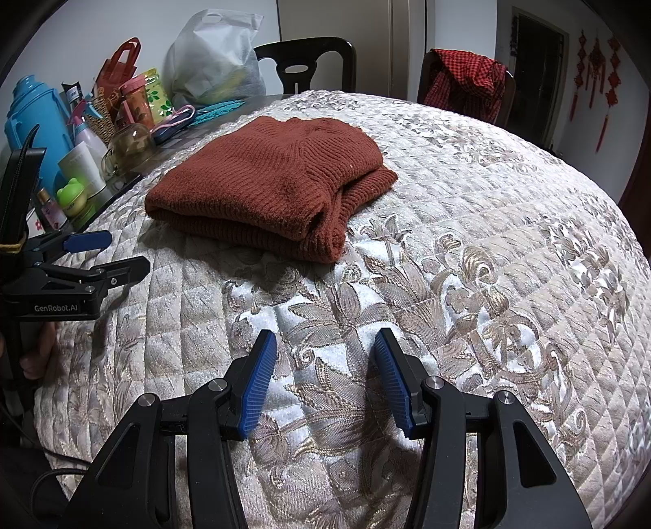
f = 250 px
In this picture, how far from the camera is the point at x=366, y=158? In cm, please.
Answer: approximately 18.1 centimeters
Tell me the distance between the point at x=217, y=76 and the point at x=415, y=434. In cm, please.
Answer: approximately 84.8 centimeters
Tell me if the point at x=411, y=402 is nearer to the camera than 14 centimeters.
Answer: yes
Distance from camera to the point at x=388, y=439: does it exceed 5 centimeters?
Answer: yes
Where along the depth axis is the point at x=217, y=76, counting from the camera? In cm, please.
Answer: approximately 51.8 centimeters
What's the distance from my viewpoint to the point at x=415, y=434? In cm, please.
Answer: approximately 6.4 centimeters
